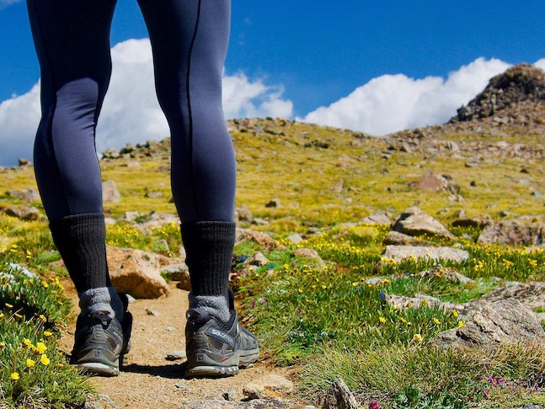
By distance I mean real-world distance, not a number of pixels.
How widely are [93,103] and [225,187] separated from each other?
81cm

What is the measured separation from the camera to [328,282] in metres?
4.99

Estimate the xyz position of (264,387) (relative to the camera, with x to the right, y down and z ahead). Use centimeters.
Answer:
(-4, 87, 262)

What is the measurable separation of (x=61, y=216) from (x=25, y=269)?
2.53 meters

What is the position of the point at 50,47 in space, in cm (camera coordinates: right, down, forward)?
(-110, -77, 274)

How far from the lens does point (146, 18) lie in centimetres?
268

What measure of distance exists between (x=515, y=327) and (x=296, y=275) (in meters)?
2.64

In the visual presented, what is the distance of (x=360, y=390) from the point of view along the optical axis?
2.47m

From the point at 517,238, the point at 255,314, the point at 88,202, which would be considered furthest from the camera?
the point at 517,238

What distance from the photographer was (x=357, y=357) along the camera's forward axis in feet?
9.02

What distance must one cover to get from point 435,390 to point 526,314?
3.56 feet

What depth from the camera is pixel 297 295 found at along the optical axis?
178 inches

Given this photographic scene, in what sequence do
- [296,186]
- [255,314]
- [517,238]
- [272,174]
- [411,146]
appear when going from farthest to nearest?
[411,146]
[272,174]
[296,186]
[517,238]
[255,314]

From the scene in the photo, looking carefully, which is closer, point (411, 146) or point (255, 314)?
point (255, 314)

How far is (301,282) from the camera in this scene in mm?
5029

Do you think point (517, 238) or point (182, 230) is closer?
point (182, 230)

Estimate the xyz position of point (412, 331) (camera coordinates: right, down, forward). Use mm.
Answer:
(817, 743, 3166)

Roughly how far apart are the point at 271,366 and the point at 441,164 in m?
58.0

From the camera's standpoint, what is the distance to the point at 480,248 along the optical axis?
860cm

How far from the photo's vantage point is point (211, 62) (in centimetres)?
275

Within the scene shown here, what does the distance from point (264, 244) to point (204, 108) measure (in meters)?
5.36

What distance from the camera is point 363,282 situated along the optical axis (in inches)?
192
